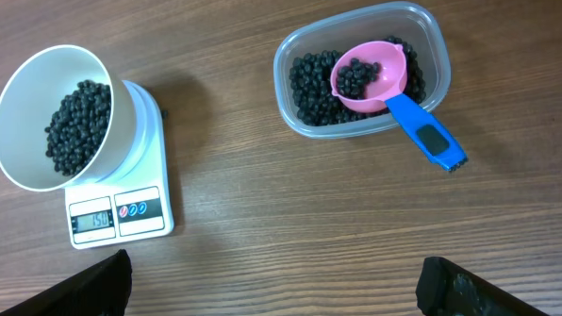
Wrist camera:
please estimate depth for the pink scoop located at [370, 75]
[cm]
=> Maybe 33 cm.
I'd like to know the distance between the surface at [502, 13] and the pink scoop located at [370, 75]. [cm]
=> It comes to 17 cm.
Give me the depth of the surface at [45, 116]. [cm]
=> It's about 39 cm away.
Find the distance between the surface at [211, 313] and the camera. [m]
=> Maybe 0.36 m.
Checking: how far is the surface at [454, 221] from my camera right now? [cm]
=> Roughly 32 cm from the viewpoint.
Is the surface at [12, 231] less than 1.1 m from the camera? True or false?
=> True.
